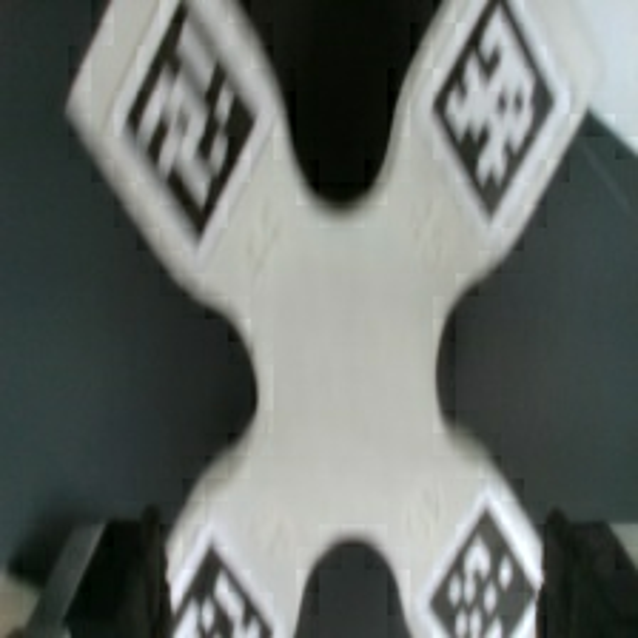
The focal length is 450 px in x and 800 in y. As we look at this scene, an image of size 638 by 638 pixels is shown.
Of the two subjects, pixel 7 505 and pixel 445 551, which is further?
pixel 7 505

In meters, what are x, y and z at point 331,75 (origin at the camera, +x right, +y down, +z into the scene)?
(0.002, -0.039, 0.131)

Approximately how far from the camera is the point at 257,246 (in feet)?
0.311

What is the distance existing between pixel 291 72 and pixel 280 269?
48 millimetres

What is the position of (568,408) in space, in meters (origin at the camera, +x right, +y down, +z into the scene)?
(0.080, 0.017, 0.148)

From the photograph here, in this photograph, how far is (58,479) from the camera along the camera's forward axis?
13.9 cm

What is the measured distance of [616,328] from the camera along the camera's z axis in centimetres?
14.6

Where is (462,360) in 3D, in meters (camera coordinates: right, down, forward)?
(0.044, 0.008, 0.143)

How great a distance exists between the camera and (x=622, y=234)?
142mm

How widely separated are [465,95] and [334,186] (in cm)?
4.8

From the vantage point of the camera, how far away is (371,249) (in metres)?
0.096

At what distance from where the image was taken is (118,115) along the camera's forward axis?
0.295ft

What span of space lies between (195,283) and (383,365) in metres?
0.042

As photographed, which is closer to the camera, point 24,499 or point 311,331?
point 311,331

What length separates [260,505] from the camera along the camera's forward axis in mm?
101

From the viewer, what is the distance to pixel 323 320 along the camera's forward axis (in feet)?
0.320

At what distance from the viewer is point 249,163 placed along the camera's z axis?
9.3 cm

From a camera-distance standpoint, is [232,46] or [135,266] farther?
[135,266]
